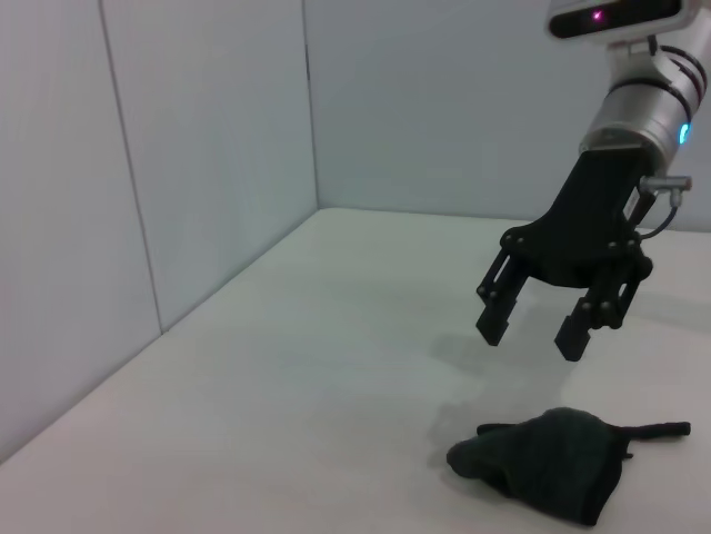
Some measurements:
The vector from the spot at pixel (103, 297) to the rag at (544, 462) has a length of 374 mm.
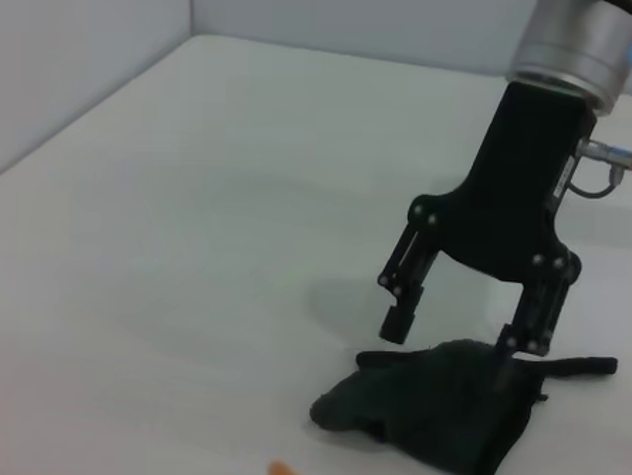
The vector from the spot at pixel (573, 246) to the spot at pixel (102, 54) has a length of 438 mm.
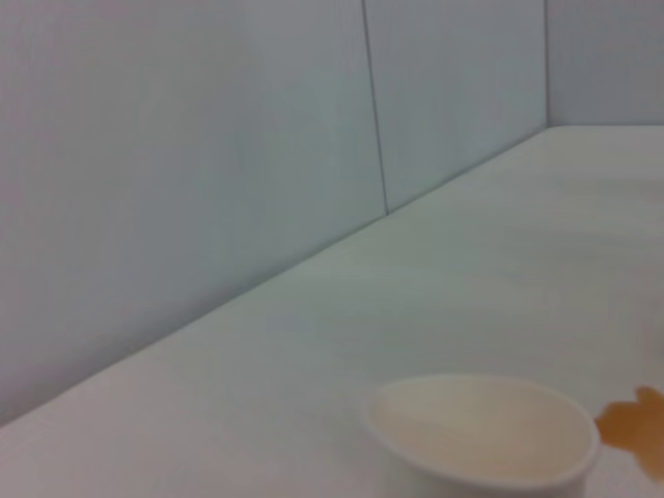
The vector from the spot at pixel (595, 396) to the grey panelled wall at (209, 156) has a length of 304 mm.
